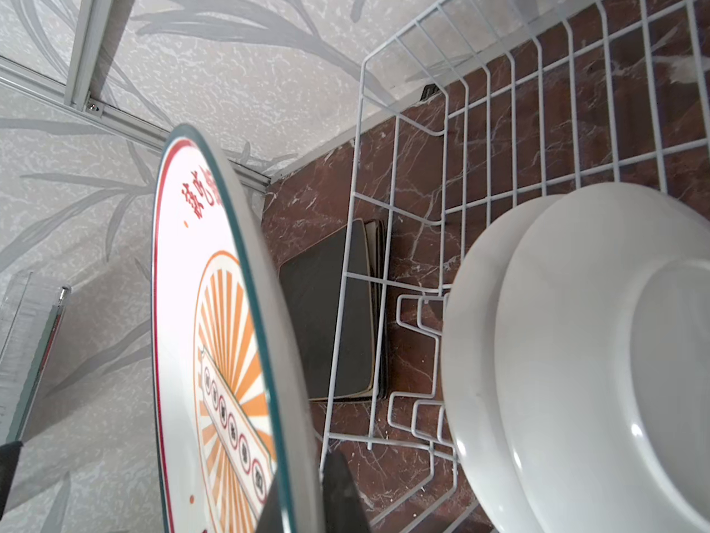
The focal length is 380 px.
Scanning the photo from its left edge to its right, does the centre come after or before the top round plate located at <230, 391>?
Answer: After.
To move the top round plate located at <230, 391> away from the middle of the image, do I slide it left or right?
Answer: Left.
